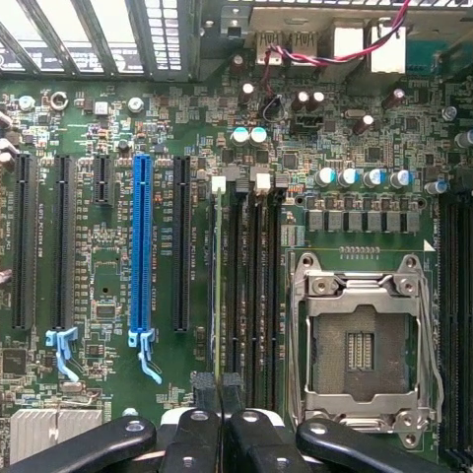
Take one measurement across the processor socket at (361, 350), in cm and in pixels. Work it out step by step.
True span ~ 7.7 cm
Edge pixels: (289, 348), (430, 352)
Span in pixels = sqrt((430 - 289)**2 + (352 - 348)**2) = 141 px
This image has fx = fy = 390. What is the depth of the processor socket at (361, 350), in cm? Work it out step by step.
Depth = focal length * true span / span in pixels = 390 * 7.7 / 141 = 21.3 cm
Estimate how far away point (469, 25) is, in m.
0.19
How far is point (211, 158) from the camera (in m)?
0.21
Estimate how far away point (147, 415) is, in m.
0.21
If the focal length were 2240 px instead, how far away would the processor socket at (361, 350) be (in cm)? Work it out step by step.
Depth = focal length * true span / span in pixels = 2240 * 7.7 / 141 = 122.3 cm
